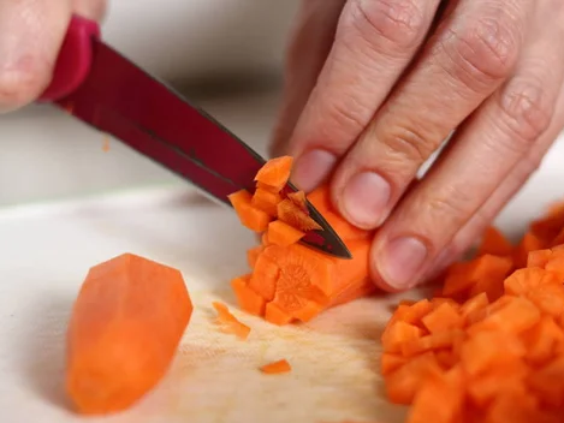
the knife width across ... 1.7 centimetres
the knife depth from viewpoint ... 28.8 centimetres
